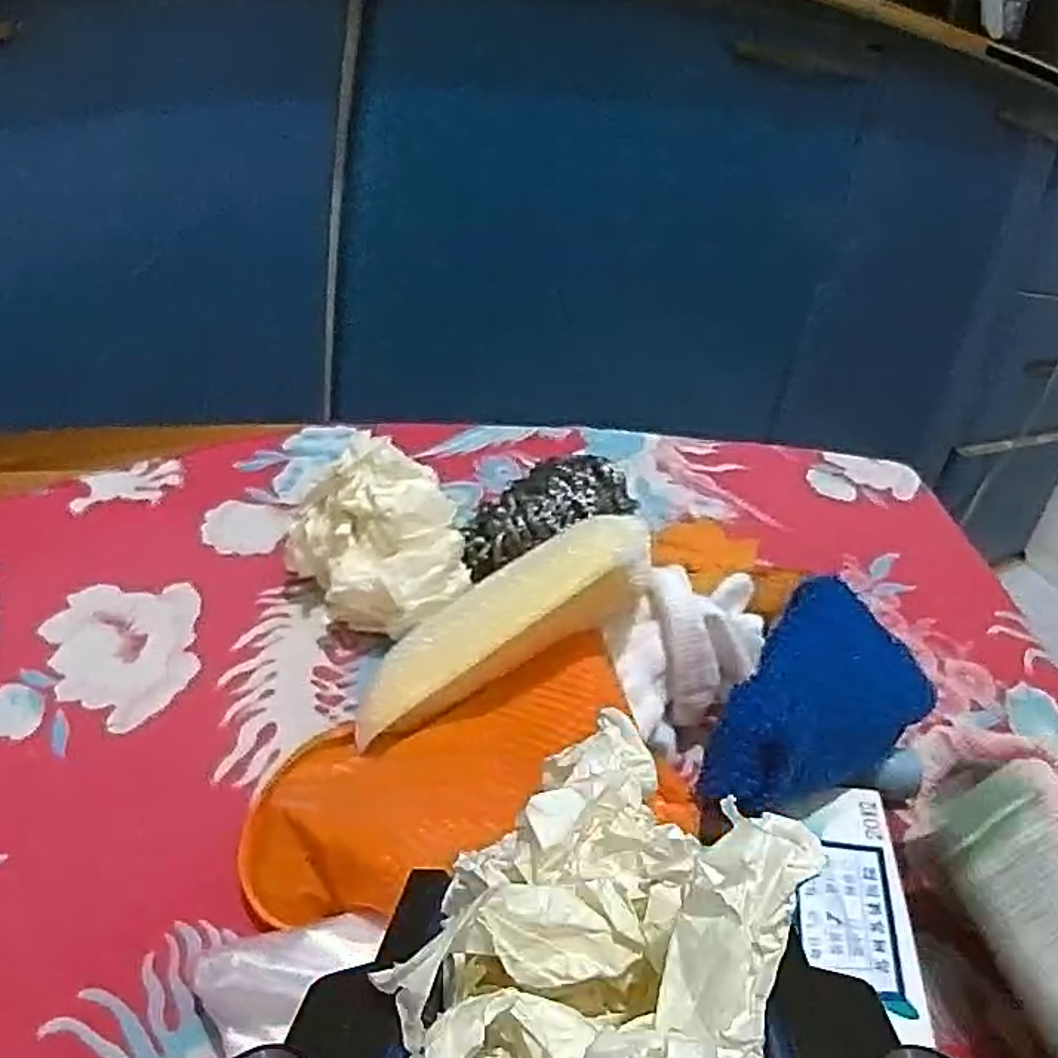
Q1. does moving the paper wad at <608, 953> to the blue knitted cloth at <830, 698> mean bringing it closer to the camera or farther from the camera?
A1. farther

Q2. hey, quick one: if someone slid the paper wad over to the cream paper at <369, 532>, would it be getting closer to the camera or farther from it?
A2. farther

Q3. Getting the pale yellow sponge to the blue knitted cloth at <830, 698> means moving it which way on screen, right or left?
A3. right

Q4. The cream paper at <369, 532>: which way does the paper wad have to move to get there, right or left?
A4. left

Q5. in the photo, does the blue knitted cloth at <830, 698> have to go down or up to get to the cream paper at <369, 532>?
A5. up

